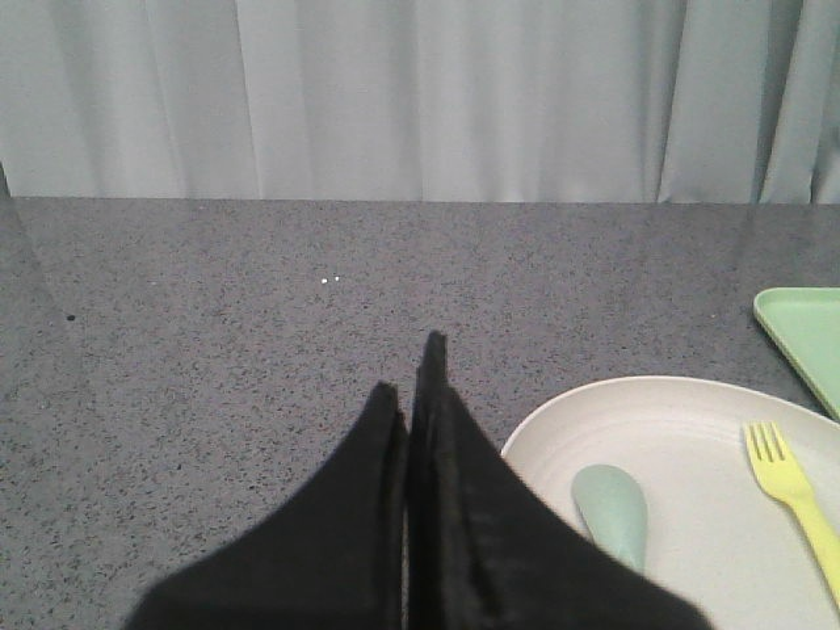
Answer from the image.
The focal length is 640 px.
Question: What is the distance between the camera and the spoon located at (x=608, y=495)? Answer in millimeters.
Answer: 340 millimeters.

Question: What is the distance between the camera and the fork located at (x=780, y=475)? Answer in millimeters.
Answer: 359 millimeters.

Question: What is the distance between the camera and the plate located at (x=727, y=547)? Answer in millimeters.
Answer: 330 millimeters.

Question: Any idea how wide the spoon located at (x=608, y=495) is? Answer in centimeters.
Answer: 3.3 centimeters.

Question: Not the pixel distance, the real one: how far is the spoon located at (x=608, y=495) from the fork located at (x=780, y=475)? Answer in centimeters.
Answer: 10.2 centimeters.

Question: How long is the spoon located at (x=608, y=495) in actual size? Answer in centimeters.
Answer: 5.7 centimeters.

